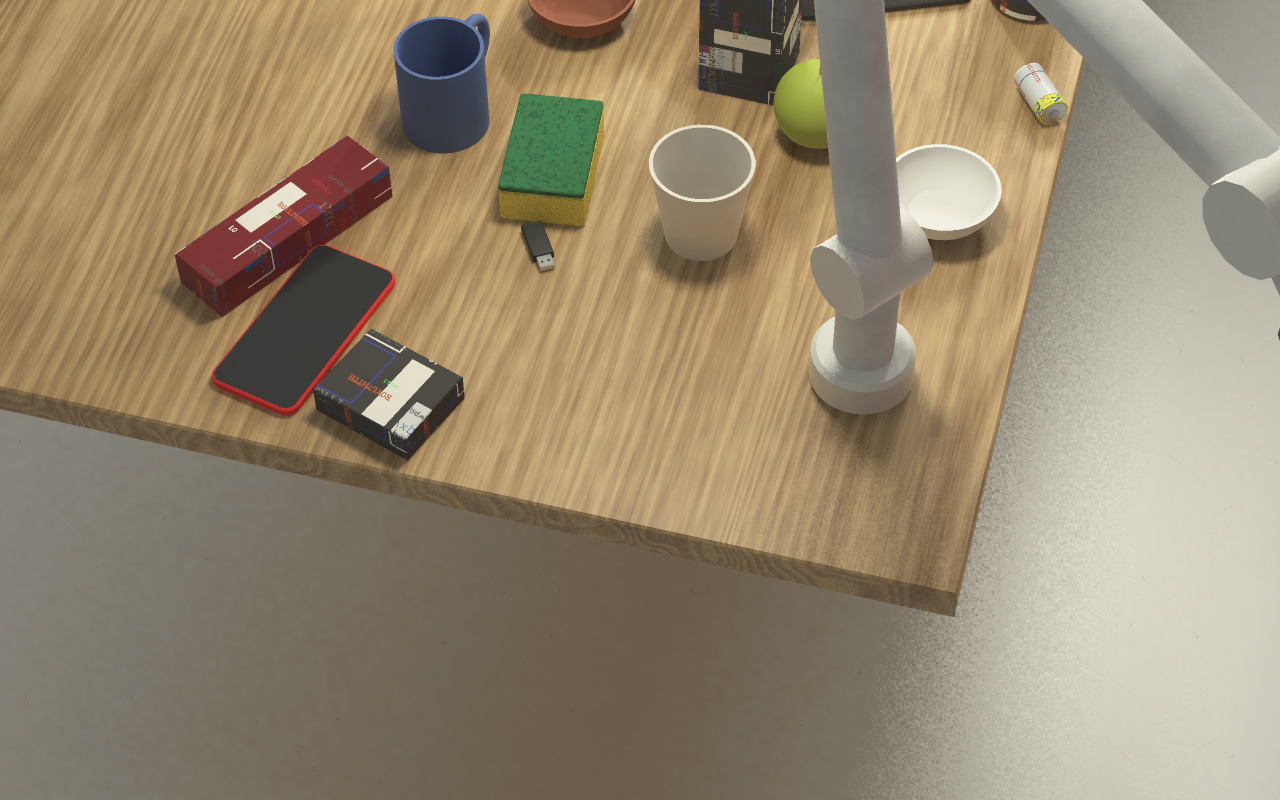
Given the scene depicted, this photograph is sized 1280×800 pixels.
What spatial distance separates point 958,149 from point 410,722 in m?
0.826

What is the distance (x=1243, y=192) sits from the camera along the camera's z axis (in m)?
1.398

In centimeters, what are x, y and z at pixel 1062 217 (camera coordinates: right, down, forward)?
(47.8, -20.7, 292.8)

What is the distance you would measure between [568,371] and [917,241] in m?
0.301

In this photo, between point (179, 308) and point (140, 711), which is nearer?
point (179, 308)

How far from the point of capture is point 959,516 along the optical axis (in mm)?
1909

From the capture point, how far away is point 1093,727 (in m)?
2.513

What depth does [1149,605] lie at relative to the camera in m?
2.600

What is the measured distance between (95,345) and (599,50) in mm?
508

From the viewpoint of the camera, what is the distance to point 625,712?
8.293ft

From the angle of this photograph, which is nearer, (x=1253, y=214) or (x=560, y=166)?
(x=1253, y=214)

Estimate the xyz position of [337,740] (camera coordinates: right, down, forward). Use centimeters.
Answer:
(-29.4, 33.0, 251.1)

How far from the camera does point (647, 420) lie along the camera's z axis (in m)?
1.968

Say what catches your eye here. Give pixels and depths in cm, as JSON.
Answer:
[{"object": "plug", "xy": [538, 245], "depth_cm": 206.8}, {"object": "mug", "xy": [443, 82], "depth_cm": 208.0}]

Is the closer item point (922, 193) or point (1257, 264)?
point (1257, 264)

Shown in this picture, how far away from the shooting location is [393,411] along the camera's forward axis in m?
1.941

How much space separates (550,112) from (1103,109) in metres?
1.110

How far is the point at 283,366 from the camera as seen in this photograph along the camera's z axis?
1.993 metres
